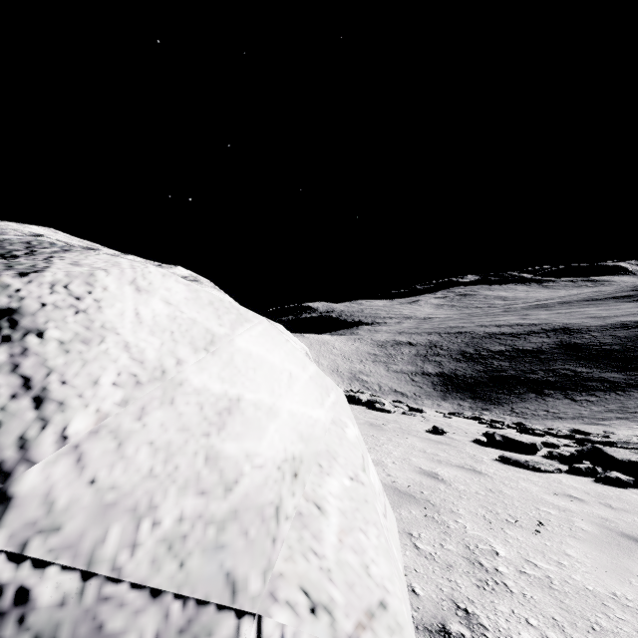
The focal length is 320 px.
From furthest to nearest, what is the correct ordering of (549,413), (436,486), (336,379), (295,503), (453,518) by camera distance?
(336,379) > (549,413) > (436,486) > (453,518) > (295,503)

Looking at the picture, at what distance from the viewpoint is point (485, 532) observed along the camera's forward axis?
10.8ft

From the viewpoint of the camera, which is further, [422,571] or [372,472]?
[422,571]

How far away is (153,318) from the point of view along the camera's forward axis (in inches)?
59.1

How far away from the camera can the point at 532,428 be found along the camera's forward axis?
512 inches

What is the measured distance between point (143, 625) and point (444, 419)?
15.3 m

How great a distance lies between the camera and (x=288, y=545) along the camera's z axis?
40.6 inches

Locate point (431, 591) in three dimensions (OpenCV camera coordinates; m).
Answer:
(0.80, 1.94, 2.27)

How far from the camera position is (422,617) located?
2025 millimetres

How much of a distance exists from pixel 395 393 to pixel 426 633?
67284 mm

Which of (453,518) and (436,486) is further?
(436,486)

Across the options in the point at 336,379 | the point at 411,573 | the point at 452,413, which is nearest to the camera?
the point at 411,573

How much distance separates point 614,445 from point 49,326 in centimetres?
1492

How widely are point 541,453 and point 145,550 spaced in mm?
10124

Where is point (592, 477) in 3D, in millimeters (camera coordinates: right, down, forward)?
(5345, 3086, 6230)

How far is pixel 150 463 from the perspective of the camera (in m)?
1.01

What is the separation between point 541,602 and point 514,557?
0.59 metres

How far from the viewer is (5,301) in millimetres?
1219

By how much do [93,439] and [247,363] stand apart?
2.16 feet

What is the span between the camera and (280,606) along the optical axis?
904 mm

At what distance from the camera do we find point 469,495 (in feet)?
14.1

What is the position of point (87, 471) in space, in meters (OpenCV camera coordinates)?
(-0.67, 0.44, 0.92)

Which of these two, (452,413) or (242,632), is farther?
(452,413)
